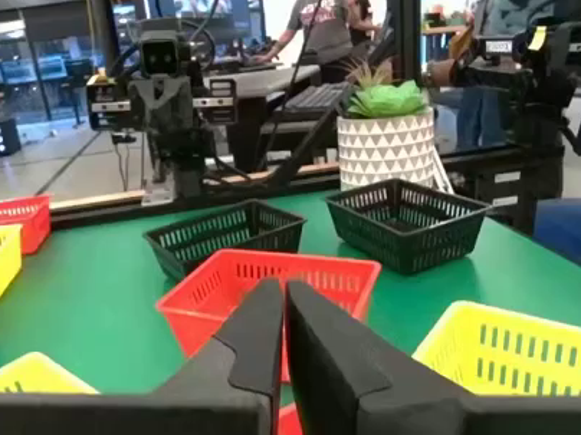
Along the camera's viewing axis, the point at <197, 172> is 73.9 centimeters out.
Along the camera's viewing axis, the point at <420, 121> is 63.7 centimeters out.
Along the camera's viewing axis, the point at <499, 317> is 30.6 centimeters out.
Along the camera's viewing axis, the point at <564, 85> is 82.9 centimeters out.
